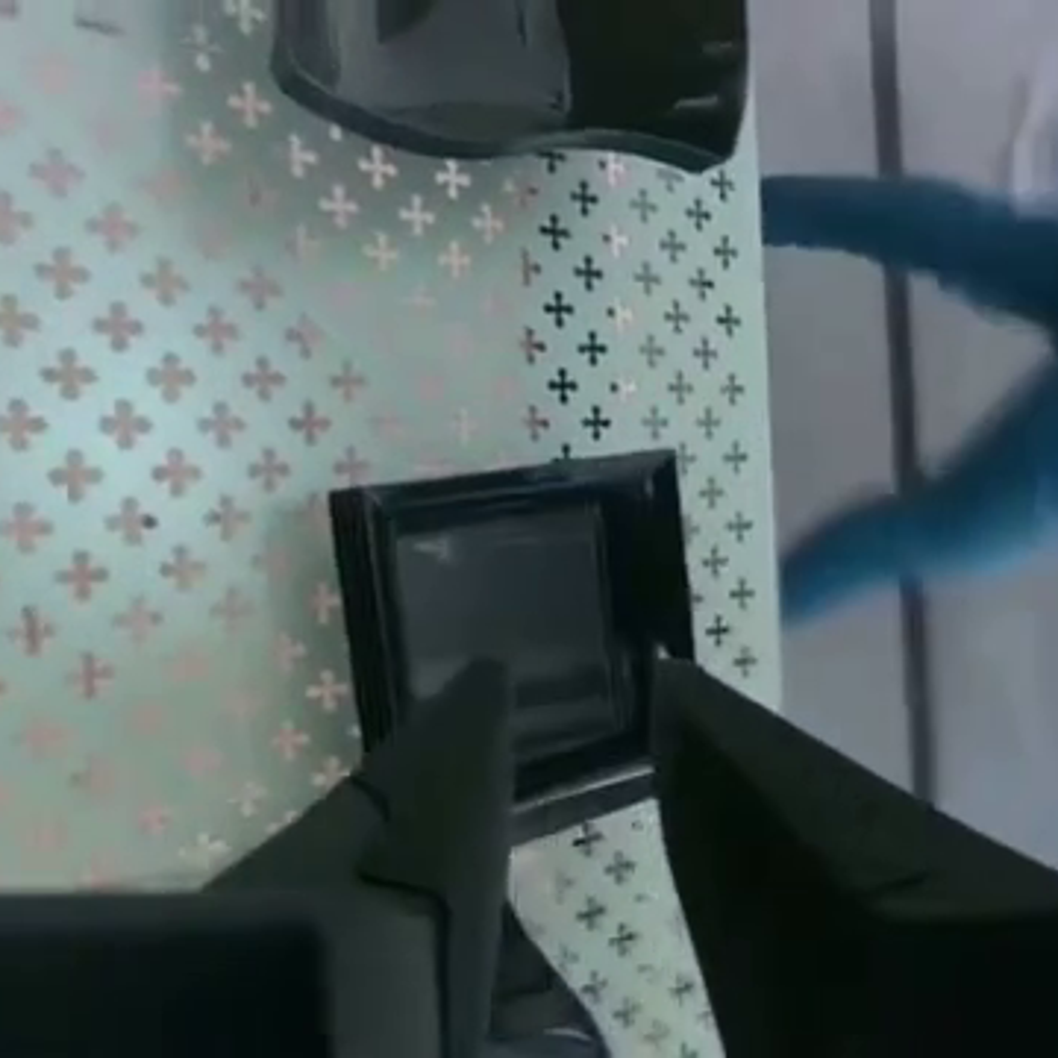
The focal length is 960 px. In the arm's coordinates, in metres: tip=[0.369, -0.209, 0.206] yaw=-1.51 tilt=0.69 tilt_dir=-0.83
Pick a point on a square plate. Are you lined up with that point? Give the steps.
Square plate: at (506, 624)
Going straight down, the gripper lands at: (386, 670)
Gap right in the picture ≈ 0.020 m
Gap up in the picture ≈ 0.007 m
Picture right, in the arm's axes = (cos(yaw), sin(yaw)) = (cos(-1.51), sin(-1.51)) = (0.061, -0.998)
Picture up, in the arm's axes = (-sin(yaw), cos(yaw)) = (0.998, 0.061)
Move = gap right · picture right + gap up · picture up = 0.020 · (0.061, -0.998) + 0.007 · (0.998, 0.061) = (0.008, -0.020) m
Target = tip + move = (0.369, -0.209) + (0.008, -0.020) = (0.377, -0.229) m
Distance to move = √(0.008² + (-0.020)²) = 0.022 m
Lined up (within 0.02 m)? 0.022 ≥ 0.02, so no
